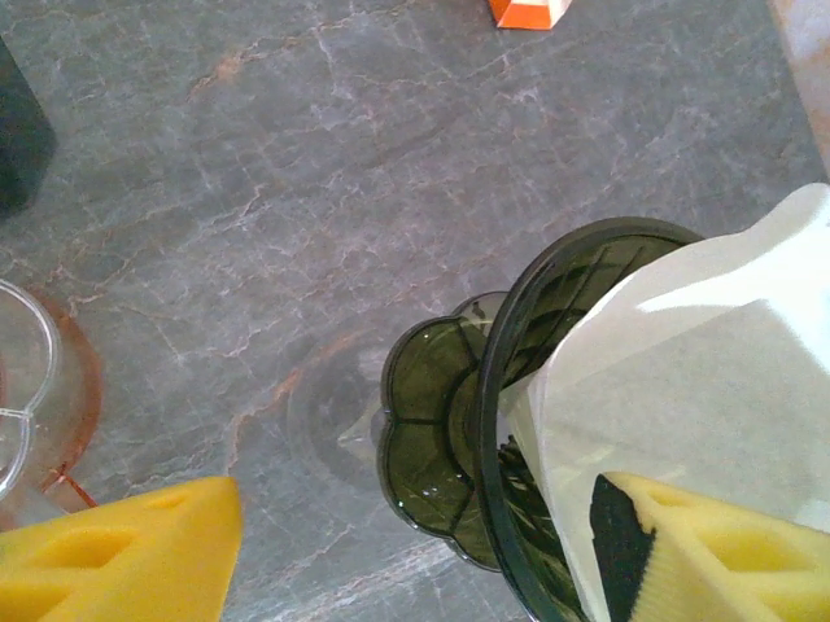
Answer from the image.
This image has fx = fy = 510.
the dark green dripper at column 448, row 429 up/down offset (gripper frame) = 3.8 centimetres down
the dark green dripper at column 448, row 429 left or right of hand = right
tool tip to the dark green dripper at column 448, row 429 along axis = 6.9 centimetres
